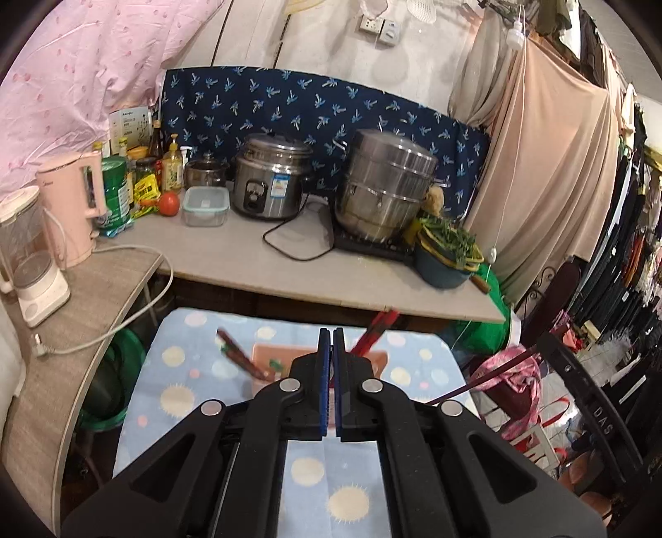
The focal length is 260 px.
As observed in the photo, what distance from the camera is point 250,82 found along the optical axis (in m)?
0.742

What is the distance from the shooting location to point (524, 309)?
43.58 inches

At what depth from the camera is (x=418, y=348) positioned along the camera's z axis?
0.564m

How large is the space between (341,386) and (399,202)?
0.674 metres

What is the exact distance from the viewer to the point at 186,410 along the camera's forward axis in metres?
0.314

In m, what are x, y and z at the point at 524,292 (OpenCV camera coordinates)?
(1.023, 0.127, 1.070)

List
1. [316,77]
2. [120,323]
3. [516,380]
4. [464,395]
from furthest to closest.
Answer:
[516,380]
[316,77]
[464,395]
[120,323]

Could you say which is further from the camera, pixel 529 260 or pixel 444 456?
pixel 529 260

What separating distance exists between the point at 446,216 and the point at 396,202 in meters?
0.444

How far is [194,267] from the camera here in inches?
21.27

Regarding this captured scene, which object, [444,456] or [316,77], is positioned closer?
[444,456]

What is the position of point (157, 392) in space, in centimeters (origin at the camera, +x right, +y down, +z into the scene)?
(-29.4, 20.9, 31.7)

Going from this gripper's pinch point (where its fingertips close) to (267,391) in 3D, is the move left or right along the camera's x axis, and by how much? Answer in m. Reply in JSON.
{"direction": "left", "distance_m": 0.021}

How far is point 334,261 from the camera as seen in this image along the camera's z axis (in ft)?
2.370

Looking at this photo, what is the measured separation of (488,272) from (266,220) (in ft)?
3.439

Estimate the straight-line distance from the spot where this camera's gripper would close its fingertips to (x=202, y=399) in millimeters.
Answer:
351

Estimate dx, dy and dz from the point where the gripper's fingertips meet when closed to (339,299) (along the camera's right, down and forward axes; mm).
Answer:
(17, 39, 465)

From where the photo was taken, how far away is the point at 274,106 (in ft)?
2.669

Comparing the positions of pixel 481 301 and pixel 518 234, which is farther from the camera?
pixel 518 234

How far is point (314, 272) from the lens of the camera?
651mm

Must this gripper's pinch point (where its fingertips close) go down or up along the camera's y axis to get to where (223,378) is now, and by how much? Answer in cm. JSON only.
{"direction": "down", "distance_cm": 15.8}

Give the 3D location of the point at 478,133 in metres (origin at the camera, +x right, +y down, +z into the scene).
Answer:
(0.651, -0.604, 0.880)

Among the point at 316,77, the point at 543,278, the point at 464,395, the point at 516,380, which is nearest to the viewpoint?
the point at 464,395

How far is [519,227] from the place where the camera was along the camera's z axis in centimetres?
99.0

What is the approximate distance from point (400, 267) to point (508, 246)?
759mm

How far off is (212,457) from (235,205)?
0.833 m

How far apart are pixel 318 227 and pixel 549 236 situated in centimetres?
113.1
